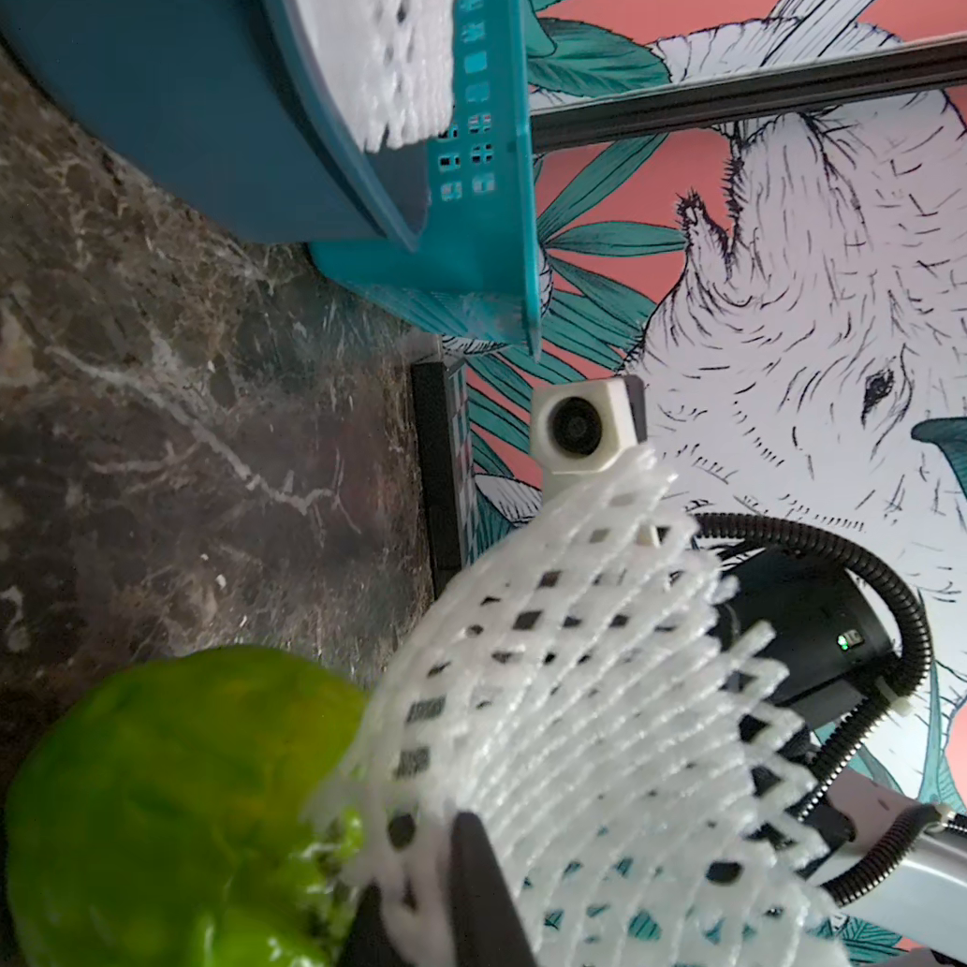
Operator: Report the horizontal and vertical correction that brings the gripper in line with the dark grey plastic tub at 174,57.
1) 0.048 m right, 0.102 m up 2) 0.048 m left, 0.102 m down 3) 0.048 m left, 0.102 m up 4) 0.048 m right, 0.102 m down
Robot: 3)
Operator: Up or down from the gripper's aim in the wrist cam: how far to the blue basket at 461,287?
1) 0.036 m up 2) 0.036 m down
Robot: 1)
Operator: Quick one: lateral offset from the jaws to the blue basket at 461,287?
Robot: 0.014 m right
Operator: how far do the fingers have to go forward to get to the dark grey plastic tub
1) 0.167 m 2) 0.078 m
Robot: 2)
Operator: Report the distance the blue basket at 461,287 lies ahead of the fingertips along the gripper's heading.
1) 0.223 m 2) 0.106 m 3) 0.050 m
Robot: 1)
